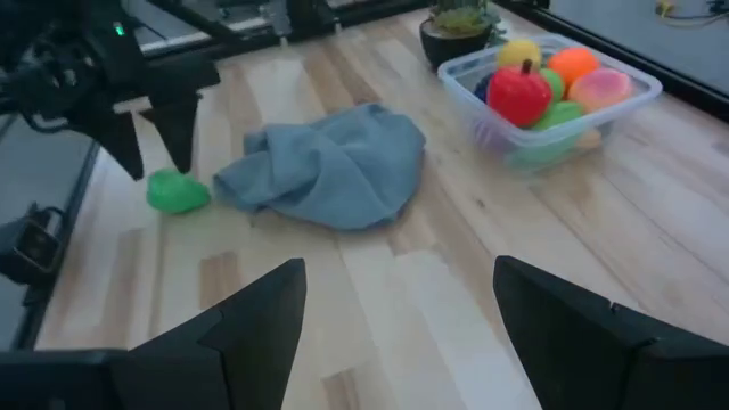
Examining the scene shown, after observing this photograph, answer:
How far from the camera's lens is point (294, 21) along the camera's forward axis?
0.698m

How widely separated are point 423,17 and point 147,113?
56.8 centimetres

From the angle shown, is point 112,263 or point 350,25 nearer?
point 112,263

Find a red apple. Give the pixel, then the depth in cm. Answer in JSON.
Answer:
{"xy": [518, 93], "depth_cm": 33.2}

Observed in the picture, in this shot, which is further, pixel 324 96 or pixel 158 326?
pixel 324 96

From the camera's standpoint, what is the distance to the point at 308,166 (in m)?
0.351

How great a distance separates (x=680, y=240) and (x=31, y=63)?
1.793 feet

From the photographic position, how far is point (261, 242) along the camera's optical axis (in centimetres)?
36.6

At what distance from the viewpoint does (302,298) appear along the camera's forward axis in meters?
0.100

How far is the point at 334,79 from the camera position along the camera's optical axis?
58.3cm

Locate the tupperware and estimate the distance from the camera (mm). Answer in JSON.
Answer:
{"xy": [547, 97], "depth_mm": 336}

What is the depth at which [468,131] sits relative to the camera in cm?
44.8

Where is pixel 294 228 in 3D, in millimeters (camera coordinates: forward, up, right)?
(373, -21, -72)

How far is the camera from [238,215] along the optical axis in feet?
1.300

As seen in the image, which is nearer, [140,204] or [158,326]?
[158,326]

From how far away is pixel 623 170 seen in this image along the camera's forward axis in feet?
1.223

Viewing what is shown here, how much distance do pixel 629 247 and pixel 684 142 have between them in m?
0.172

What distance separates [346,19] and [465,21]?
1.004 feet

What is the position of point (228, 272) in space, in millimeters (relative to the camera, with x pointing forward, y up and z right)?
(345, -61, -128)
